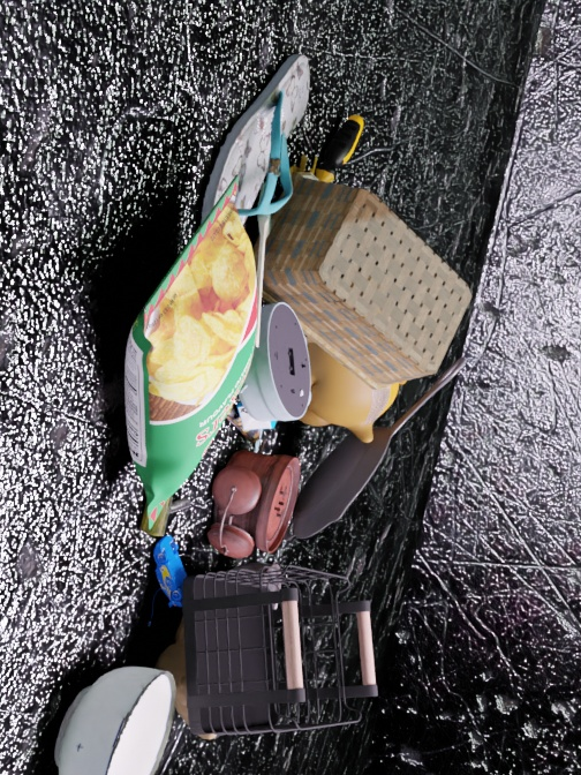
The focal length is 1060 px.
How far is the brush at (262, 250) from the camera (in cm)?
104.7
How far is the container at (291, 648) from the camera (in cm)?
113.4
